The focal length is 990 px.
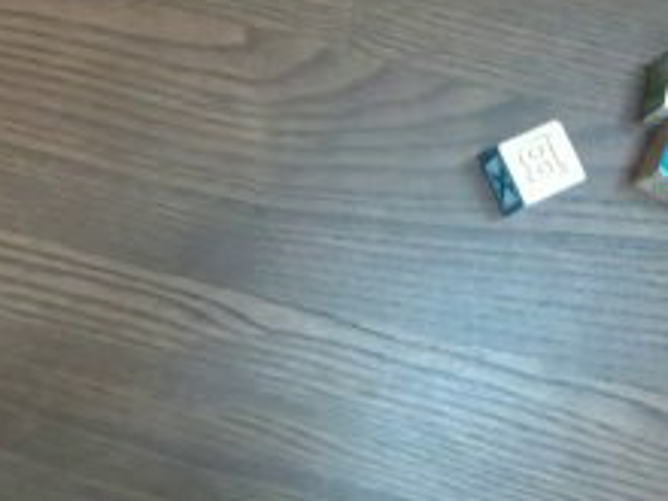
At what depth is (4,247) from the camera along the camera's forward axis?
1.448 feet

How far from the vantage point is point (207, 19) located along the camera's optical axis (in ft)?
1.53

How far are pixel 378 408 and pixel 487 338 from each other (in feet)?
0.19

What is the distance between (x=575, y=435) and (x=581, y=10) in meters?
0.20

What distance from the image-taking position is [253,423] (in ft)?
1.44

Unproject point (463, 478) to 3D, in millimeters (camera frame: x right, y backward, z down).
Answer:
(57, -444, 102)

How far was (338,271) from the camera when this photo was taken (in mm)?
453

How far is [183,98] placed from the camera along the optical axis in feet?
1.50

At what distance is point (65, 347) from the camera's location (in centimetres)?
43.7

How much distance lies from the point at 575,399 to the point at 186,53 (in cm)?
23.9

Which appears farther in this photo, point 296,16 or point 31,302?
point 296,16

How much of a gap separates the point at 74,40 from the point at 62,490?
0.21m

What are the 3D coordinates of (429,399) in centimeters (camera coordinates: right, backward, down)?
(4.2, -44.8, 6.7)

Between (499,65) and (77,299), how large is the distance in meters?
0.23

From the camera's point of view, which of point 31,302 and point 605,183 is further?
point 605,183

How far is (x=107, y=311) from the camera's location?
441 millimetres

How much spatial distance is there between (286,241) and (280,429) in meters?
0.09

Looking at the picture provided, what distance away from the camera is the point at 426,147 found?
465 mm

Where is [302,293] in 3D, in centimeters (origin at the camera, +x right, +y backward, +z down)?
(-1.5, -45.0, 1.9)

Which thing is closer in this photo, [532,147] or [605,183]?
[532,147]

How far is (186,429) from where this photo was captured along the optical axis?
1.433 feet
